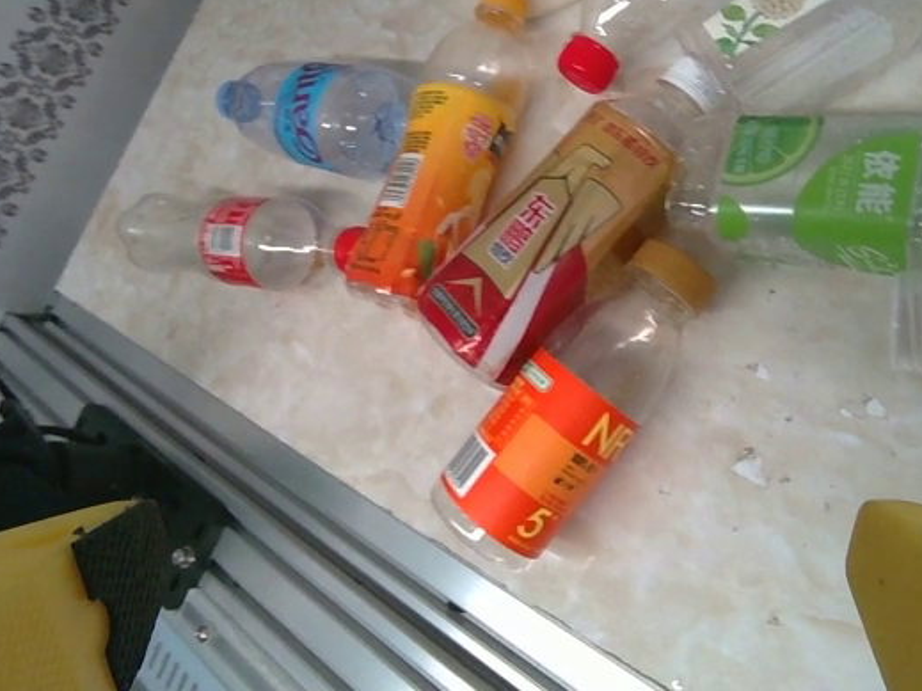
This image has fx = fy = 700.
Query: If you measured the orange-labelled bottle at pixel (532, 460) with a tape, what would you get along its longest side? Give it in cm. Number only.
Result: 15.6
Query: will need to grip the orange-labelled bottle at pixel (532, 460), how wide is it
Give it in cm. Number only.
Result: 5.6
Query: In this image, which is closer: the orange-juice bottle at pixel (469, 100) or the orange-labelled bottle at pixel (532, 460)?
Result: orange-labelled bottle
Query: Tell me the distance from the viewpoint to the blue label at pixel (299, 96). Give it in cm. Number only.
Result: 43.9
